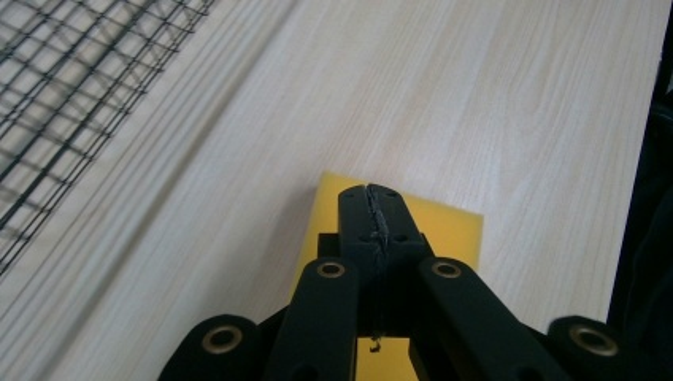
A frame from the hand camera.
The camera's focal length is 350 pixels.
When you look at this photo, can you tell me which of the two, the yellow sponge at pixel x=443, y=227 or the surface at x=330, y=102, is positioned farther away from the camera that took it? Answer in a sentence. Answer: The surface at x=330, y=102 is the more distant one.
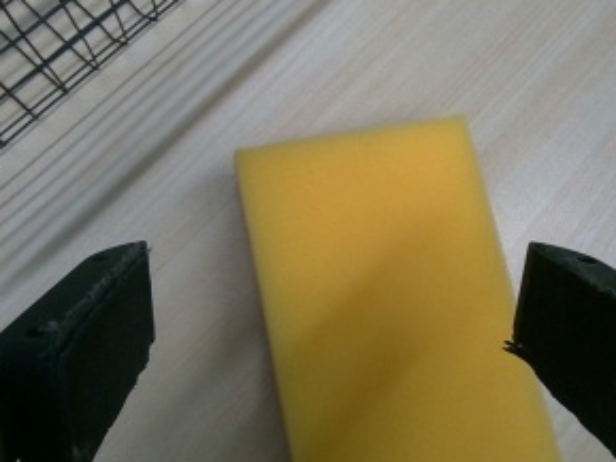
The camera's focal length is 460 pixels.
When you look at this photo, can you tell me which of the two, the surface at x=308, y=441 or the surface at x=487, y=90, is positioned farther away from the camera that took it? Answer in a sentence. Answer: The surface at x=487, y=90 is the more distant one.
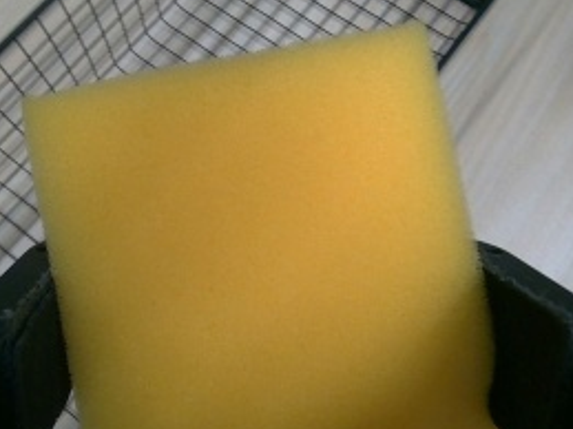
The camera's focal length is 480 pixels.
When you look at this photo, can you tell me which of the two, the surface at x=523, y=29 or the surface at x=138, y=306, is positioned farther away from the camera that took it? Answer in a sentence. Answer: The surface at x=523, y=29 is the more distant one.
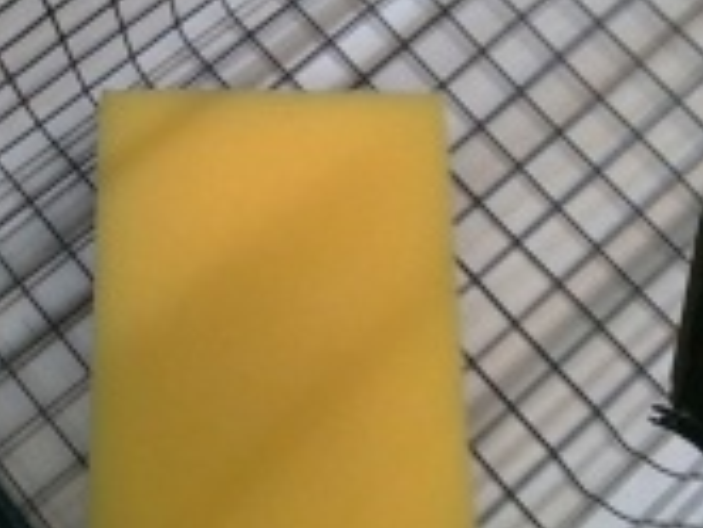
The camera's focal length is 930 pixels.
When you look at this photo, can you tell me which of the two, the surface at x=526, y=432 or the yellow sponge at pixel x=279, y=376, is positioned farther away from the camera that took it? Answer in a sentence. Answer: The surface at x=526, y=432 is the more distant one.
